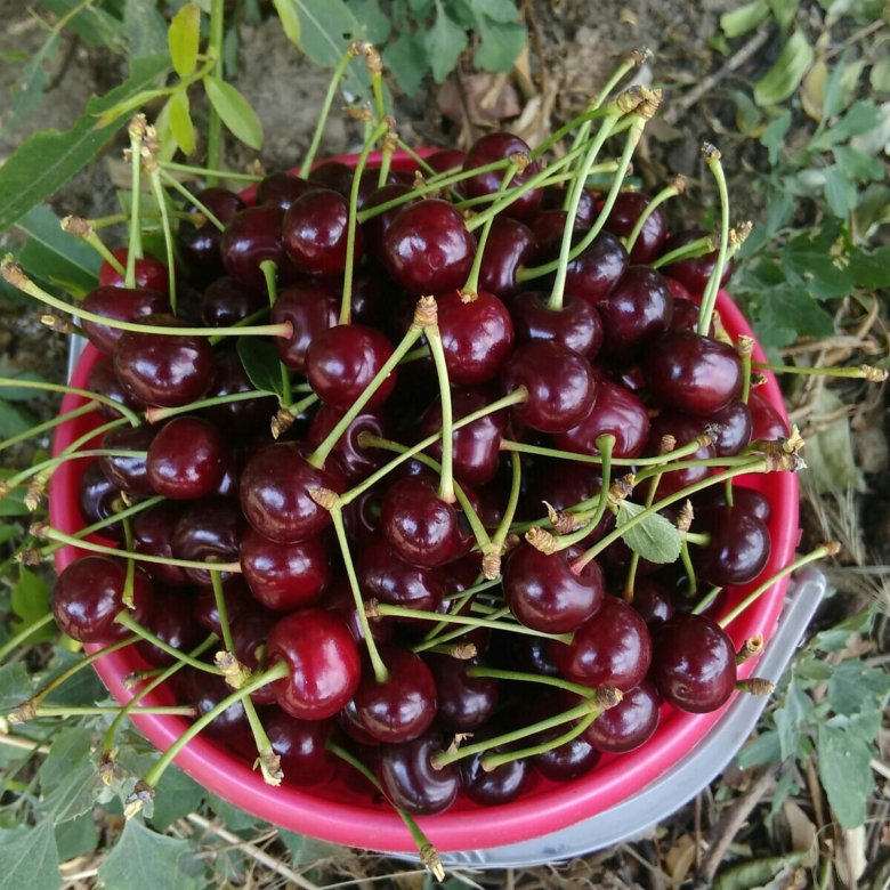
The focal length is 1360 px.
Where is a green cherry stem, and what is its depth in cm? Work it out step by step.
Location: (355, 221)
Edge pixels: (339, 322), (380, 123)
Apparent span = √((380 − 339)² + (322 − 123)²) = 203 px
Actual span ≈ 4.7 cm
Distance = focal length × actual span / apparent span = 1360 × 4.7 / 203 = 31.5 cm
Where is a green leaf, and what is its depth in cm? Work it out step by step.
Location: (846, 773)
Edge pixels: (836, 727), (855, 827)
Apparent span = √((855 − 836)² + (827 − 727)²) = 102 px
Actual span ≈ 3.2 cm
Distance = focal length × actual span / apparent span = 1360 × 3.2 / 102 = 42.7 cm
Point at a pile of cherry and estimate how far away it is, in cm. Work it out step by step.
Location: (412, 510)
Edge pixels: (104, 407), (766, 556)
Apparent span = √((766 − 104)² + (556 − 407)²) = 679 px
Actual span ≈ 16.1 cm
Distance = focal length × actual span / apparent span = 1360 × 16.1 / 679 = 32.2 cm
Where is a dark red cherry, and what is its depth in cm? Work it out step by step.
Location: (314, 663)
Edge pixels: (306, 609), (322, 719)
Apparent span = √((322 − 306)² + (719 − 609)²) = 111 px
Actual span ≈ 2.5 cm
Distance = focal length × actual span / apparent span = 1360 × 2.5 / 111 = 30.6 cm
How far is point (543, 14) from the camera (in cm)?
49.9
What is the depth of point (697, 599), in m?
0.351
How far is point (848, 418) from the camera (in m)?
0.487
